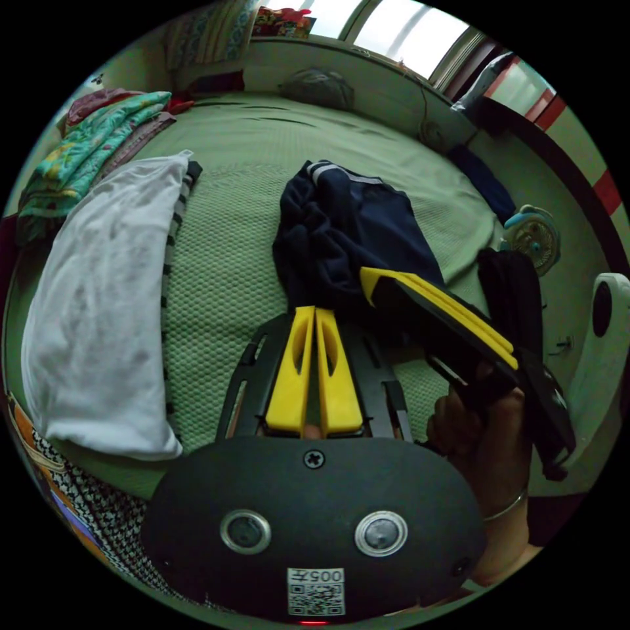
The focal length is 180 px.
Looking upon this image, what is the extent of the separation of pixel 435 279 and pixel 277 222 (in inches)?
8.64

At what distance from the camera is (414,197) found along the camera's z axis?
30.5 cm

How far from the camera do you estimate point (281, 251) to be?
6.73 inches

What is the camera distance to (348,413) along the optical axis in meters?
0.065

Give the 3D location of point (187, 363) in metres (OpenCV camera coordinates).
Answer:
(-0.115, 0.038, 0.135)

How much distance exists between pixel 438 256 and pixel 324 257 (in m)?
0.242

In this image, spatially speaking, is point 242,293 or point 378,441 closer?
point 378,441

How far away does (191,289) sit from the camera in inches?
5.84

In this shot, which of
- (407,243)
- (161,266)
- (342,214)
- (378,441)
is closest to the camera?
(378,441)

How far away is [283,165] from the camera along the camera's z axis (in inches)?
9.21

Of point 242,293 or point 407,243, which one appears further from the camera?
point 407,243

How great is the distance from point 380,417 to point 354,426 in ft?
0.035

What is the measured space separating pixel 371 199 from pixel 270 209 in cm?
14.4

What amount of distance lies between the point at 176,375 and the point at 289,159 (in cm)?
35.2

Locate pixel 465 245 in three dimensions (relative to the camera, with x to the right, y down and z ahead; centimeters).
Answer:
(32.9, -16.5, 31.3)

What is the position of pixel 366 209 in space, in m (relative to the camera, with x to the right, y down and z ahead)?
(0.065, -0.147, 0.216)

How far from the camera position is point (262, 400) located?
68 mm

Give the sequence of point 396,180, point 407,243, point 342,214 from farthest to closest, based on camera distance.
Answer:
point 396,180 > point 407,243 > point 342,214

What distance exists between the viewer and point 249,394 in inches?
2.74

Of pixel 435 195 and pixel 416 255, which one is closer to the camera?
pixel 416 255

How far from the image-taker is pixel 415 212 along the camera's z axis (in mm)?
287

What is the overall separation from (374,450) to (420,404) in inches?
6.95

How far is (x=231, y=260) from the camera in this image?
0.547 feet
